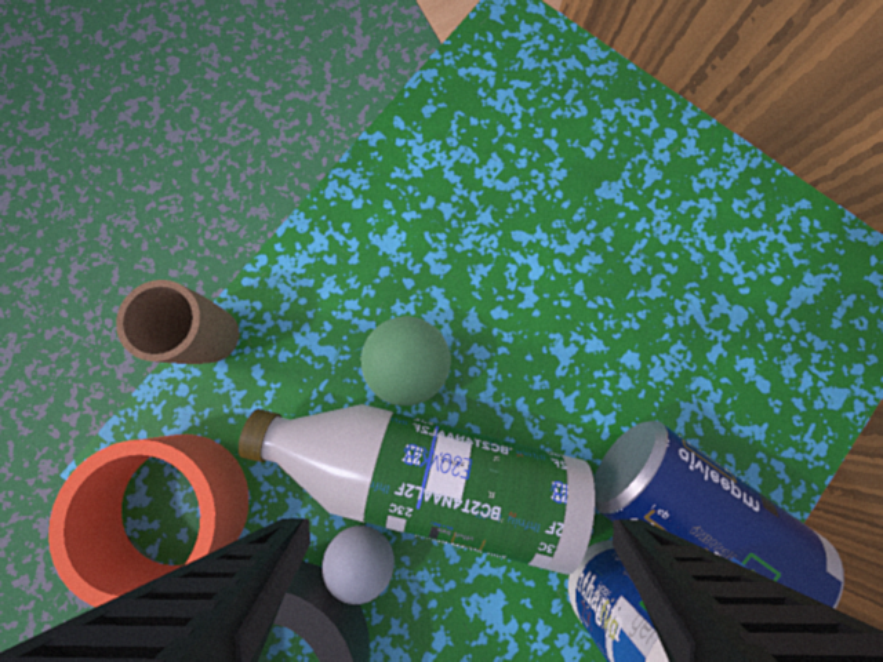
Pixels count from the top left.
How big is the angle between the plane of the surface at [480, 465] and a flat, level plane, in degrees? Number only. 33
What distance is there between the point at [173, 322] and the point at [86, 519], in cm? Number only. 13
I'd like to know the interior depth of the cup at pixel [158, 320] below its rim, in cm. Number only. 6
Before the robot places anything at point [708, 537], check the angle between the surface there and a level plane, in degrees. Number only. 18
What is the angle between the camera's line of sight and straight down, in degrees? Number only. 9
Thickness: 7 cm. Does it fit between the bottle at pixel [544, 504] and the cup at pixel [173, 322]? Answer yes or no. no
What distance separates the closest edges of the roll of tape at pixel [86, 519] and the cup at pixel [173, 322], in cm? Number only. 5
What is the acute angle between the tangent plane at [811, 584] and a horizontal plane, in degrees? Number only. 3
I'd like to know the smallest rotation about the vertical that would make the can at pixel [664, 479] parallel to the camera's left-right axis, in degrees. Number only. 36
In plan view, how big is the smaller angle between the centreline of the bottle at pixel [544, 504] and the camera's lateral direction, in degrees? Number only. 14
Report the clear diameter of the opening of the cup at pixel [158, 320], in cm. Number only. 4
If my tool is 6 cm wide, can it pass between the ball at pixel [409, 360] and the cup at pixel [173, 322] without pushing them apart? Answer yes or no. yes
